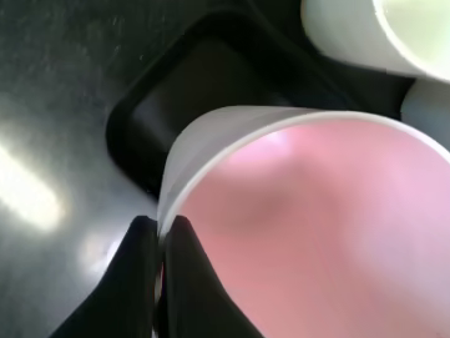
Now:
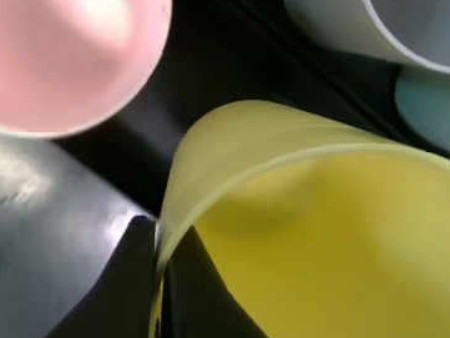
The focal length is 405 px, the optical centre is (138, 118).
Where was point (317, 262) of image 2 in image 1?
out of view
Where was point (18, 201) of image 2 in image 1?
hidden
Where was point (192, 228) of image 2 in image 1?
on the gripper
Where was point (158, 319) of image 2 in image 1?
on the gripper
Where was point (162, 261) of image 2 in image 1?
on the gripper
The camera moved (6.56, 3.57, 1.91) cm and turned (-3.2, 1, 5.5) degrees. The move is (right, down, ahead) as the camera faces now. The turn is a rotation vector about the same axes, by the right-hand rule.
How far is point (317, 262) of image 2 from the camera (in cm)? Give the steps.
Same point in image 1: out of view, so can't triangulate
Depth ~ 13.4 cm
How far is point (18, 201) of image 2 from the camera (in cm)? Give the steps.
Same point in image 1: hidden, so can't triangulate
Depth ~ 20.7 cm
